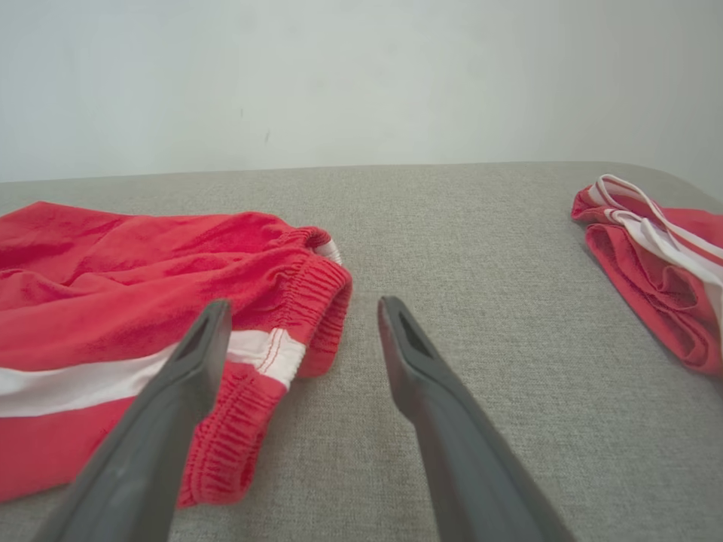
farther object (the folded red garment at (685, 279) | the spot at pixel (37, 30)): the spot at pixel (37, 30)
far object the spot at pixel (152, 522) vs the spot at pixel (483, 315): the spot at pixel (483, 315)
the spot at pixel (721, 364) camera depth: 17.9 cm
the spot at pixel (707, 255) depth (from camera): 21.5 cm
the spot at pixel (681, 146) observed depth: 60.0 cm
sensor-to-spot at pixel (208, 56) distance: 51.6 cm
